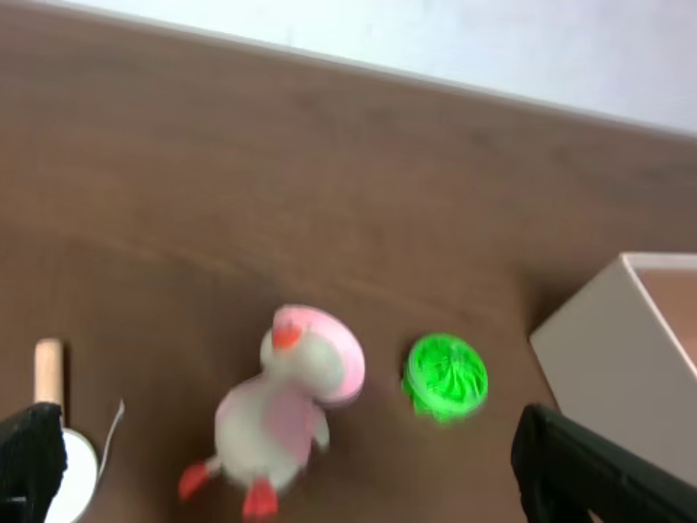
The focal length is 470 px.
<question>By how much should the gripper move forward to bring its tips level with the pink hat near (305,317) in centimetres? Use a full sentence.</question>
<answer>Depth-wise, along the approach, the pink hat near (305,317) lies in front of the fingers by 16.9 cm.</answer>
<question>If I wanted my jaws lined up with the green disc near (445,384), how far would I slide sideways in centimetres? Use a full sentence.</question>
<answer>Compared with the fingertips, the green disc near (445,384) sits off to the side by 10.2 cm right.</answer>
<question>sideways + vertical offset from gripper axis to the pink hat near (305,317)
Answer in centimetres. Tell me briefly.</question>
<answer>Go 1.4 cm right and 8.2 cm down.</answer>
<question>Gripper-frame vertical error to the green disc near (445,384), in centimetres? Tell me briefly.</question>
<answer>Go 12.5 cm down.</answer>
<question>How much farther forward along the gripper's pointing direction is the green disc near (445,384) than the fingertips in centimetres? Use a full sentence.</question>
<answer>Along the gripper's pointing direction, the green disc near (445,384) lies ahead of the fingertips by 16.0 cm.</answer>
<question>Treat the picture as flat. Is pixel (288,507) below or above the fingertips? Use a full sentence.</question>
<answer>Pixel (288,507) appears below the fingertips in the picture.</answer>
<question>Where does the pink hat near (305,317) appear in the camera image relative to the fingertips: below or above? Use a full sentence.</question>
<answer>In the camera image, the pink hat near (305,317) is above the fingertips.</answer>
